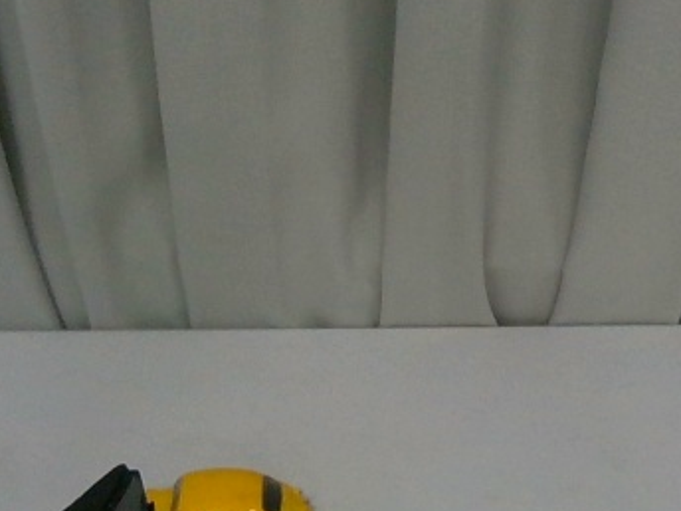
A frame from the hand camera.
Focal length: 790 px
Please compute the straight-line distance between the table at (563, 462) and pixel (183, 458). 23.4 cm
